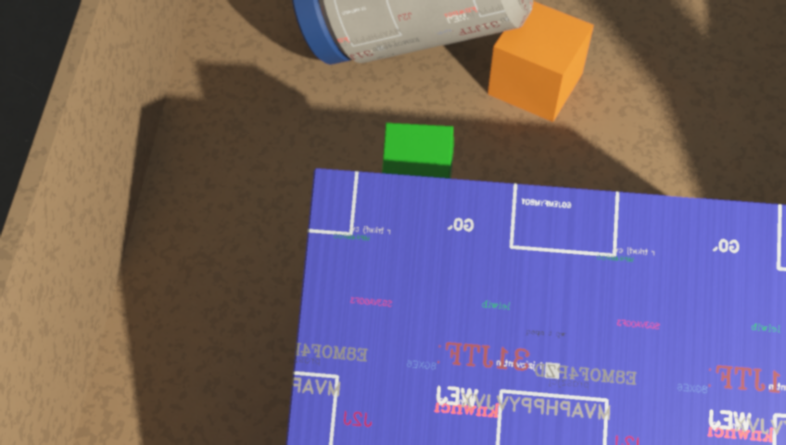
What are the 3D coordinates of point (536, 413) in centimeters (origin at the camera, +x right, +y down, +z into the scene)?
(5.4, 7.2, 39.8)

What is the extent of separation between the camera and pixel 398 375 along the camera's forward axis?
40.2cm

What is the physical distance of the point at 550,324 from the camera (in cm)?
40.3

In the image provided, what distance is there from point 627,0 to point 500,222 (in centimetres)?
27.3

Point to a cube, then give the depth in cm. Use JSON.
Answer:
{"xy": [539, 61], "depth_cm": 55.1}

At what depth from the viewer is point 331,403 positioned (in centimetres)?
40.1

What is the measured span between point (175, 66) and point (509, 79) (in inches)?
7.47

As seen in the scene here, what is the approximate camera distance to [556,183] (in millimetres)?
558

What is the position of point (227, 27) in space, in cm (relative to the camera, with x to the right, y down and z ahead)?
(-9.7, -11.4, 61.7)

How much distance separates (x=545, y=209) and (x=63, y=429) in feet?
0.765

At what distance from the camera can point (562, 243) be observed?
409 millimetres

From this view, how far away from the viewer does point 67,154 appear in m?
0.443

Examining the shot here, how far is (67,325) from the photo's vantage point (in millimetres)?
460

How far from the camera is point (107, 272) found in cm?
51.1

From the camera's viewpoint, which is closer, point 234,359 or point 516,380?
point 516,380

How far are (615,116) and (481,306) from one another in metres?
0.218

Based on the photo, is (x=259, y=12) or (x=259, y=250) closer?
(x=259, y=250)

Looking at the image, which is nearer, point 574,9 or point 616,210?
point 616,210
